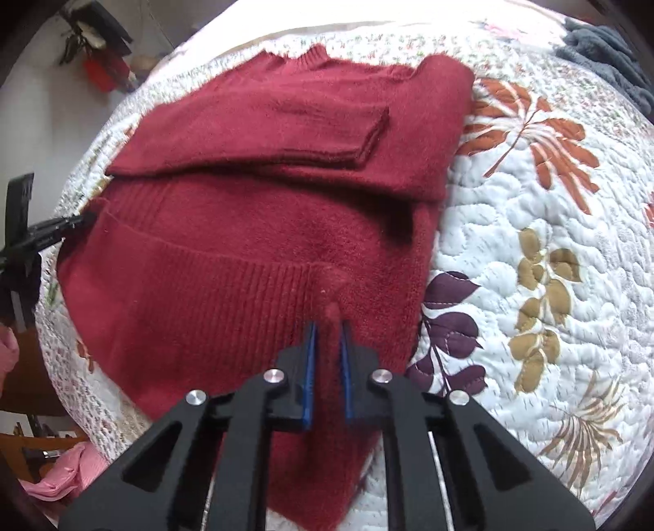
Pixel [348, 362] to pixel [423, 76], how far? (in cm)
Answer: Measured point to point, pixel [348, 362] and pixel [423, 76] are 23.1 cm apart.
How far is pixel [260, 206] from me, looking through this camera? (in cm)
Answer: The camera is separated from pixel [260, 206] by 17.7 cm.
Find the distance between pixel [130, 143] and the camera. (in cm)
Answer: Seen from the camera, pixel [130, 143] lies at a depth of 27.3 cm.
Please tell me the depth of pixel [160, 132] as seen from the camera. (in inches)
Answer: The camera is separated from pixel [160, 132] by 10.0 in.
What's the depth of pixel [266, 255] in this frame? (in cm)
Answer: Pixel [266, 255] has a depth from the camera of 15.9 cm.
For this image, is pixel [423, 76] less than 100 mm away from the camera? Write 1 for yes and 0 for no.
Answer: 0
